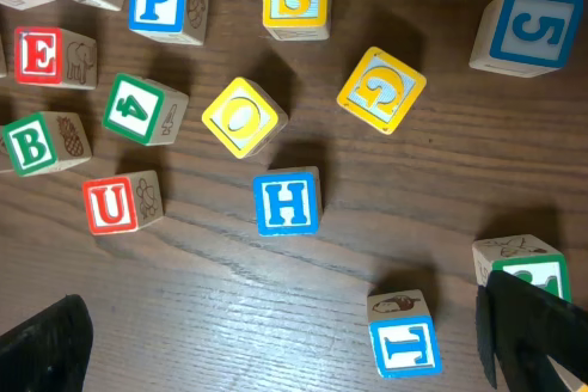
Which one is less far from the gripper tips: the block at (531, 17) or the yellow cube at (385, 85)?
yellow cube
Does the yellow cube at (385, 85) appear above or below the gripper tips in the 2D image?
above
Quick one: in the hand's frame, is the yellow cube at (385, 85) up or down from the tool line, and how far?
1.4 inches up
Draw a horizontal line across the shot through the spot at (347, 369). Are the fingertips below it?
no
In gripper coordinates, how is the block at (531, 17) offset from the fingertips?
4.2 inches right, 2.5 inches up, 4.0 inches forward
